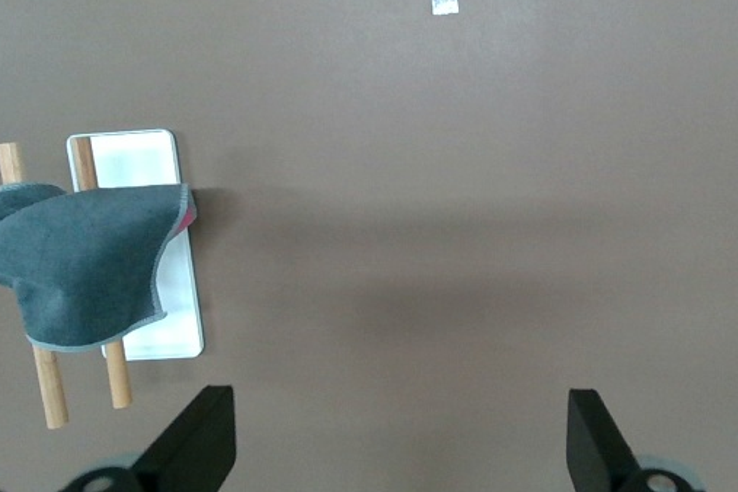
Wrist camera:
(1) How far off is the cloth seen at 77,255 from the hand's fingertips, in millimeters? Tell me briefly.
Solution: Roughly 389 mm.
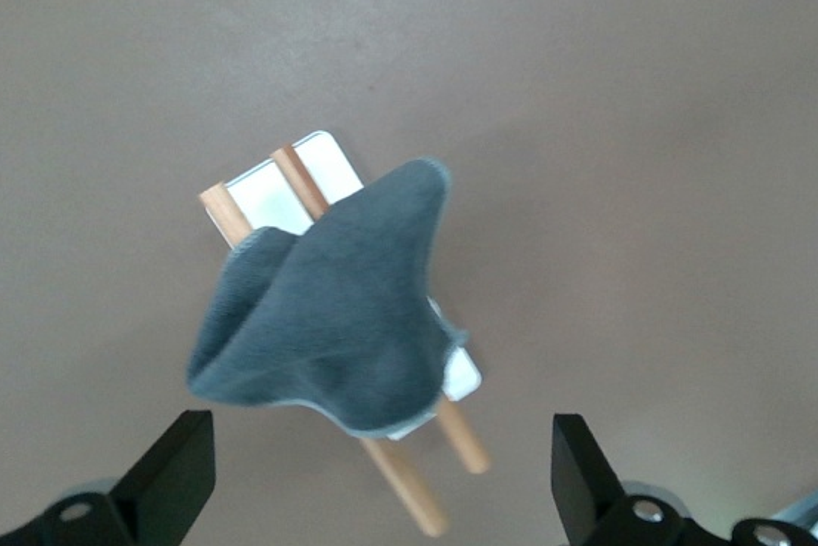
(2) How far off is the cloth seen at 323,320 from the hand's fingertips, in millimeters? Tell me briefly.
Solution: Roughly 130 mm.
